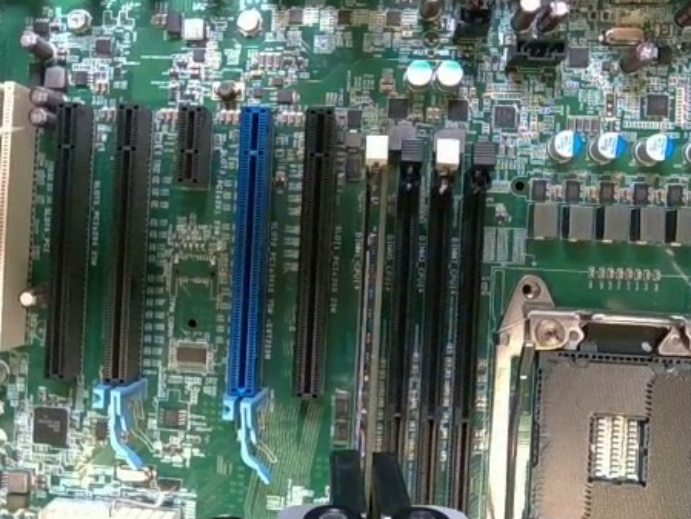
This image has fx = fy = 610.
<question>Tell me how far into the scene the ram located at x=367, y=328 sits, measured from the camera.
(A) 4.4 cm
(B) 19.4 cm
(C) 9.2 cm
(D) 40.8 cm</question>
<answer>(B) 19.4 cm</answer>
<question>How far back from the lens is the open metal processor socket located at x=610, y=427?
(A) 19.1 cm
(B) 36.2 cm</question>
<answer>(A) 19.1 cm</answer>
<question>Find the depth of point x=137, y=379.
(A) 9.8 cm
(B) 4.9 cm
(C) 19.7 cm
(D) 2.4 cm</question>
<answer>(C) 19.7 cm</answer>
